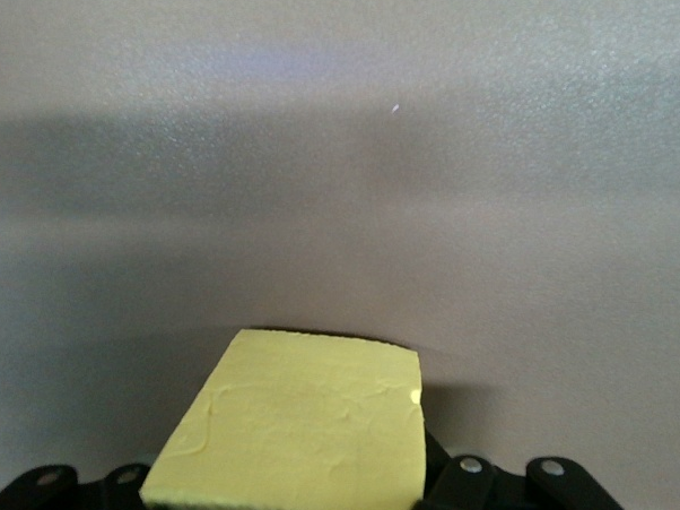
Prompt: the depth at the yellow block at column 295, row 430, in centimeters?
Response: 10.9 centimeters.

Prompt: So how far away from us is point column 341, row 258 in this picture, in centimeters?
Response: 13.7 centimeters.

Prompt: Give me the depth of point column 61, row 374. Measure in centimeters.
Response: 16.5 centimeters.

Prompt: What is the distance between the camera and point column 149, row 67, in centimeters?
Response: 12.7 centimeters.

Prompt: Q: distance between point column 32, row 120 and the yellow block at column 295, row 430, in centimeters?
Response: 12.4 centimeters.

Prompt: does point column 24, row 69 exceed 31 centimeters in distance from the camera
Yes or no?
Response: No.

